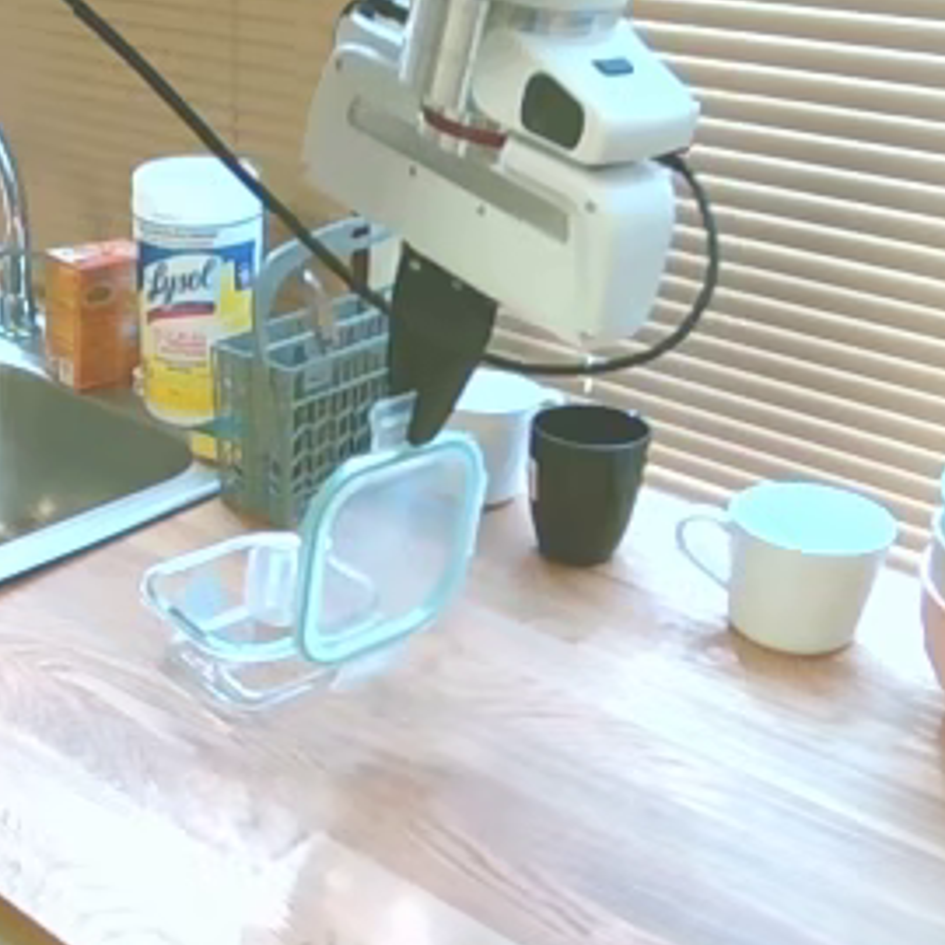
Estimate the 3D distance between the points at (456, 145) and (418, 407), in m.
0.131
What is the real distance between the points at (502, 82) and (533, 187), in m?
0.048
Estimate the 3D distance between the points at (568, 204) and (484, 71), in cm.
6.3
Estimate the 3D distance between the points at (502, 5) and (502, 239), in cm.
9.7
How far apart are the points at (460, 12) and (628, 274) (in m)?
0.123
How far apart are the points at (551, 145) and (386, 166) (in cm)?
10.9
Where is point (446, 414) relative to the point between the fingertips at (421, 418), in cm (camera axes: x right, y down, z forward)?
1.2, -0.1, -0.6
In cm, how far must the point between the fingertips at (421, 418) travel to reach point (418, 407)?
1.8
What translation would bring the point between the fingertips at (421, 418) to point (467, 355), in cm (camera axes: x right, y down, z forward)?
1.9, -2.5, -3.7
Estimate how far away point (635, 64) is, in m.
0.542
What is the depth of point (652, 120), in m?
0.528
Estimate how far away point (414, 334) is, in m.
0.663
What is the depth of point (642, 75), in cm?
54.0
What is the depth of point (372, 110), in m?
0.633
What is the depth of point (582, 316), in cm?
56.7
